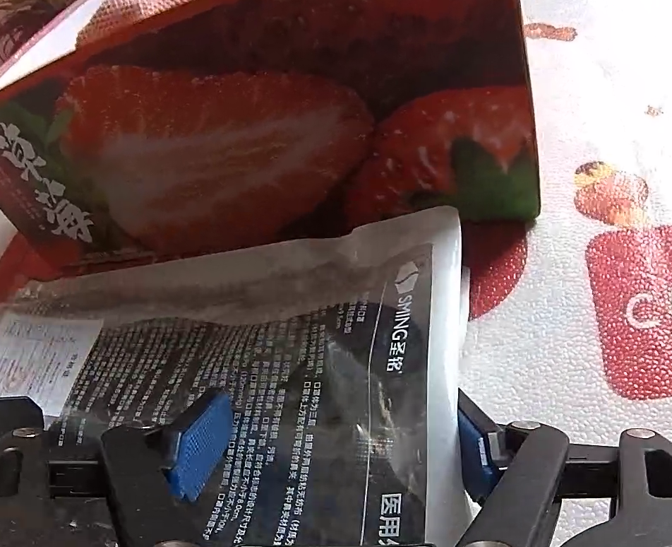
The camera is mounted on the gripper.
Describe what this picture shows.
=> A gripper with blue pads is at a dark plastic package with white printed text, in front of a box with strawberry pictures on a patterned white and red tablecloth.
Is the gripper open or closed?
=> The gripper is open, with its two fingers spread apart.
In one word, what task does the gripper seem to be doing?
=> Grasping
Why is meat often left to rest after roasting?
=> Resting lets the juices settle back through the meat, so less is lost when it is cut.
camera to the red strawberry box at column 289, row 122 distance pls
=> 20.3 cm
